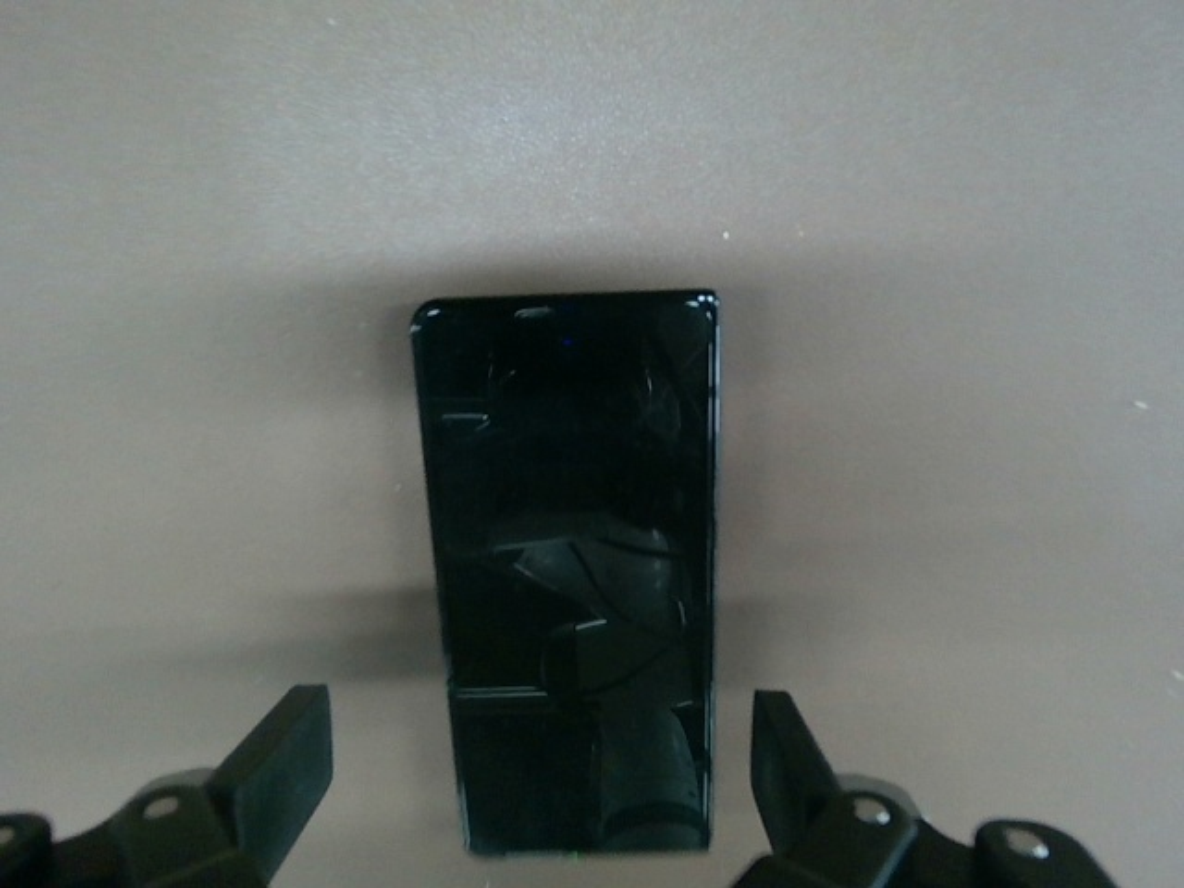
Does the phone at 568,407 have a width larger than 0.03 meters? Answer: Yes
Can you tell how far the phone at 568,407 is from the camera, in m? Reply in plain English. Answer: The camera is separated from the phone at 568,407 by 0.162 meters.
